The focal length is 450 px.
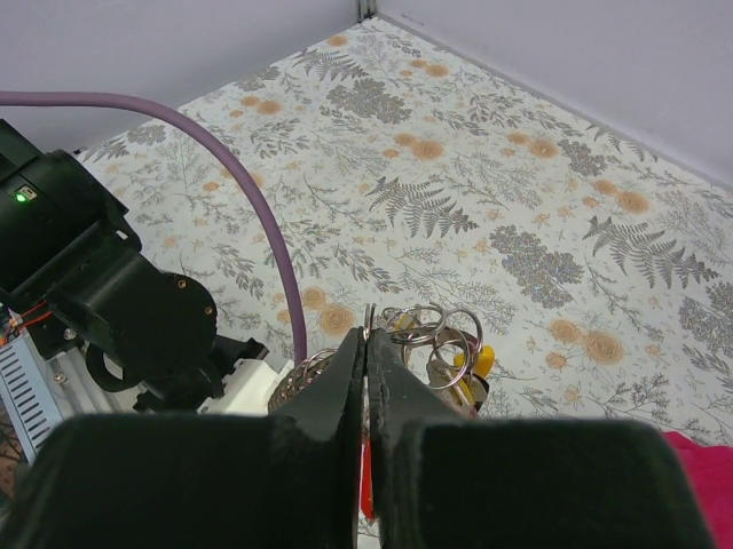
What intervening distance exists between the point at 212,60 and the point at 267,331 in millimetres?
580

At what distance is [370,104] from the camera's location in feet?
2.41

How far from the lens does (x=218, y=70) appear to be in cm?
82.8

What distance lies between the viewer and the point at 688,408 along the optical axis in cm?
43.4

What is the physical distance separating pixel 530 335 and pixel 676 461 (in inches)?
18.79

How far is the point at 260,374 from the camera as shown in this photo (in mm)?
296

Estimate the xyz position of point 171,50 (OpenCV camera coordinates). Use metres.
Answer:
(-0.337, -0.388, 0.751)

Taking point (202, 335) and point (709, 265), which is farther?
point (709, 265)

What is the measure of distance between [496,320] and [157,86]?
69.4cm

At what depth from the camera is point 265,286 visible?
1.741 feet

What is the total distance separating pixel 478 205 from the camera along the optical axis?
0.60 meters

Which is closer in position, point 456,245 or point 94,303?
point 94,303

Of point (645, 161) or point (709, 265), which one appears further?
point (645, 161)

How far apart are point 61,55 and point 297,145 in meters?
0.37

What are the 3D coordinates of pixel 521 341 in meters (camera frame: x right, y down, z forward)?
(0.162, 0.066, 0.480)

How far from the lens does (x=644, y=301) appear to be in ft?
1.66

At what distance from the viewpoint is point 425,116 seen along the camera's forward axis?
71.3cm

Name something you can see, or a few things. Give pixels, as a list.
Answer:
- keyring [441, 326]
